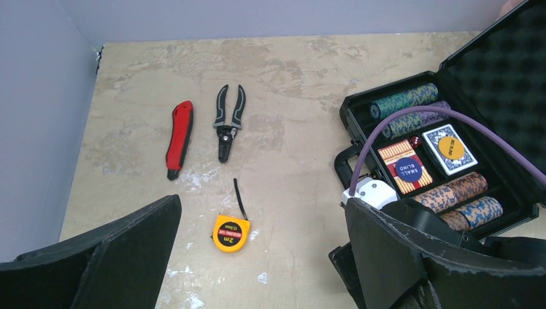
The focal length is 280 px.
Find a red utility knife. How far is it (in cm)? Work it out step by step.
Position in the image: (183, 112)
Edges: (173, 180), (185, 101)
Apparent size = sqrt((185 - 173)^2 + (180 - 101)^2) = 80 px
Physical size: about 16.0 cm
Distance = focal length * physical size / apparent size = 280 * 16.0 / 80 = 56.0 cm
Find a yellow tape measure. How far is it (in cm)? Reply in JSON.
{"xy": [232, 228], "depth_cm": 46.0}
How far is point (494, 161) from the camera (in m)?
0.50
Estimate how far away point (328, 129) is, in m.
0.56
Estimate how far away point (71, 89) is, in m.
0.56
